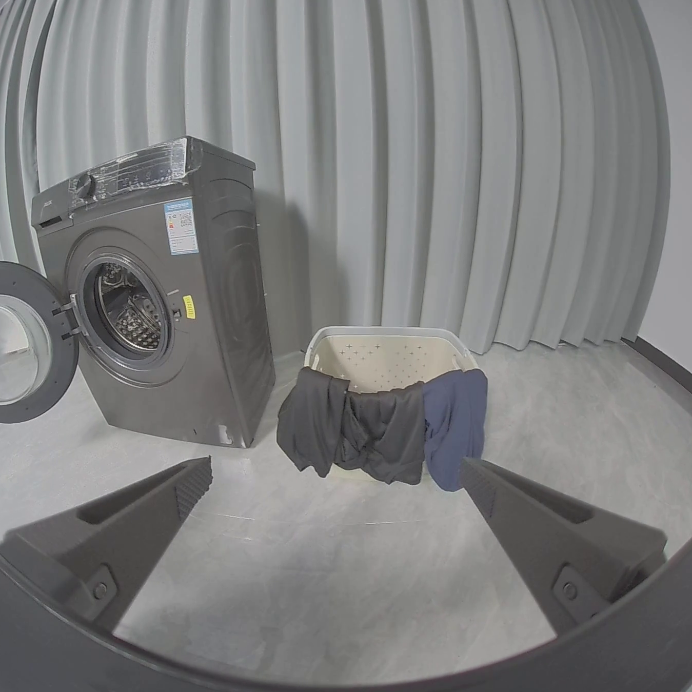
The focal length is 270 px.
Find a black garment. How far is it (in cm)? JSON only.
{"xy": [327, 423], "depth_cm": 51.6}
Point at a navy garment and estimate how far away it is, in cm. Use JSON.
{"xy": [453, 396], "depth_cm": 47.6}
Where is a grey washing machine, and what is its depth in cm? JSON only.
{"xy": [149, 237], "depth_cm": 49.6}
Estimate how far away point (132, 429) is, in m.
0.779
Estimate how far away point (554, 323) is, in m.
1.141
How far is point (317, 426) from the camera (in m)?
0.520
